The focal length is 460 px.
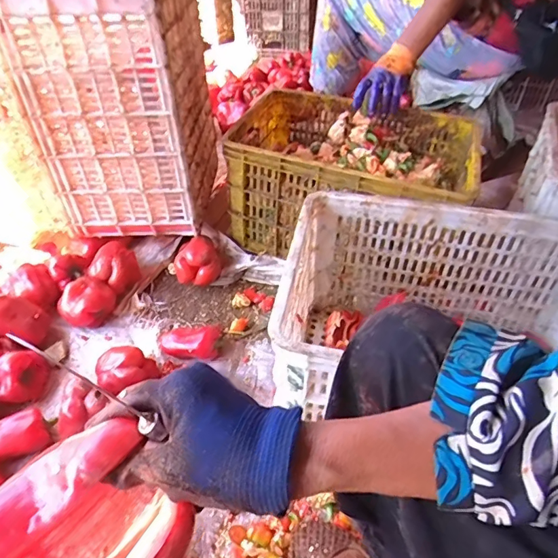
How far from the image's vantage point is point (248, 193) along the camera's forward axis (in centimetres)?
98.6

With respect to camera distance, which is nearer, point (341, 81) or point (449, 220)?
point (449, 220)

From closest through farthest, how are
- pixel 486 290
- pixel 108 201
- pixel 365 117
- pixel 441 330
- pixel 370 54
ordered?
pixel 441 330
pixel 486 290
pixel 108 201
pixel 365 117
pixel 370 54

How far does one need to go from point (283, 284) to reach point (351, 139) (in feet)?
1.945

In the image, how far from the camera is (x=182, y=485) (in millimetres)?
251

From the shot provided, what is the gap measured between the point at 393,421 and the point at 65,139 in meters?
0.856

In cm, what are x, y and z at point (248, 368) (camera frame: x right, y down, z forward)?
(-5.9, 17.3, 88.2)

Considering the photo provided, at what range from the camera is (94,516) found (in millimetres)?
305

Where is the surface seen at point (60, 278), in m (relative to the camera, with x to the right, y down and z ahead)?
(-0.461, -0.001, 0.968)

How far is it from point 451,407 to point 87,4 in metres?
0.800

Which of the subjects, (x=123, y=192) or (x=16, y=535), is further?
(x=123, y=192)

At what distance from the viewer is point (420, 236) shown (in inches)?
32.28

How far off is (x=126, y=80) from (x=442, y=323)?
0.722 metres

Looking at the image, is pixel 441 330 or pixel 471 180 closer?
pixel 441 330

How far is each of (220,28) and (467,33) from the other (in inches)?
61.40

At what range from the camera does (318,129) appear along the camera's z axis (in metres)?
1.215

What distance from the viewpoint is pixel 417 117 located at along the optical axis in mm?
1100

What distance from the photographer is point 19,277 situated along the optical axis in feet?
3.077

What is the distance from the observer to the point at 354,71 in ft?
4.629

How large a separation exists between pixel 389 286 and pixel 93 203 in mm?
640

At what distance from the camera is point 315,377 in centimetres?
60.4

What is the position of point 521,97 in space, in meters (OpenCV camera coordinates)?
(0.943, -0.705, 1.780)

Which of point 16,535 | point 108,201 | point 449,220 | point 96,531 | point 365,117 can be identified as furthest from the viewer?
point 365,117
